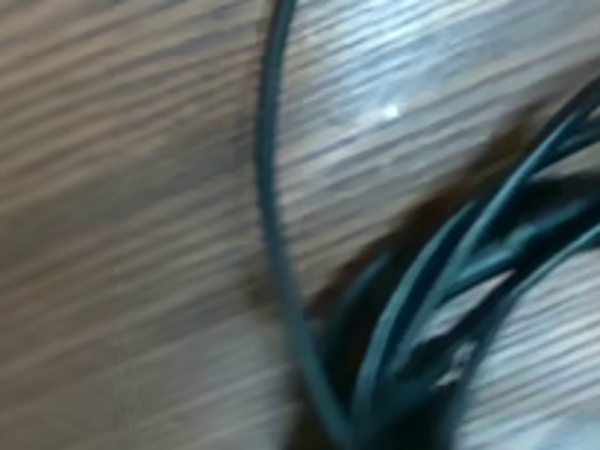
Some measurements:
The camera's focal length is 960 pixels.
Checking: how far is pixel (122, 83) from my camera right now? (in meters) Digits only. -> 0.190
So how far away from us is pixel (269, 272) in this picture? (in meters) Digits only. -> 0.202
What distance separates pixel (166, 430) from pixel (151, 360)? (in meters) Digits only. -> 0.017
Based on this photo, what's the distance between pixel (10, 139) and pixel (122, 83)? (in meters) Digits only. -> 0.025
